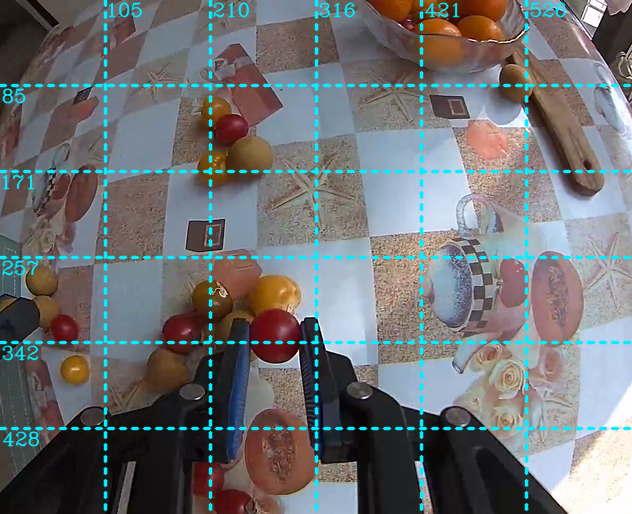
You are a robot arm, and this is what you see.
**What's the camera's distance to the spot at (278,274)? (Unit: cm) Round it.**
18

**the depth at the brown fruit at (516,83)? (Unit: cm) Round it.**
16

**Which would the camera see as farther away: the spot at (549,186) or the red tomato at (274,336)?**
spot at (549,186)

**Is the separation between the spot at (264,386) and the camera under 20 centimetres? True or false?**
true

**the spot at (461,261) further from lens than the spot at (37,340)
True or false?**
false

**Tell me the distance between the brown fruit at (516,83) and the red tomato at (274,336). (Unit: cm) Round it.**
21

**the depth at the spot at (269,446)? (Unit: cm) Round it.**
16

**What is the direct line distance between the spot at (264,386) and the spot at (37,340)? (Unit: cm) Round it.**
20

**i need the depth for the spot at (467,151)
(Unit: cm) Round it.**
18

